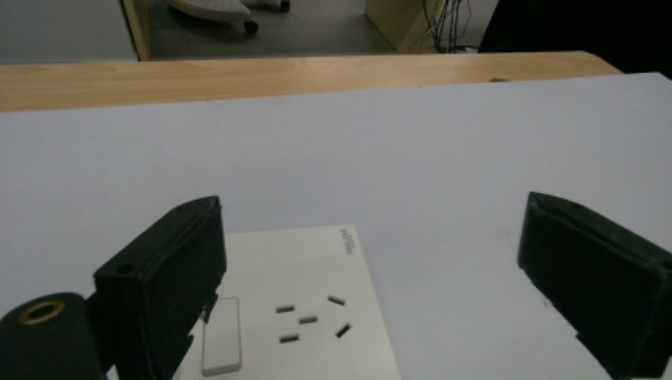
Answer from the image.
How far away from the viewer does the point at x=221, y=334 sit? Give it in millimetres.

About 139 mm from the camera.

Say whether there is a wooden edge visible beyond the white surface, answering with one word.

Yes

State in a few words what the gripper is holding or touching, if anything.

Nothing; the gripper is open

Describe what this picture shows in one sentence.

A cream-coloured wall-socket plate with a rocker switch and five slots lies on a white surface with a wooden edge, between two black gripper fingers.

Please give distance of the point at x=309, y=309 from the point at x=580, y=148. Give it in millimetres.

They're about 310 mm apart.

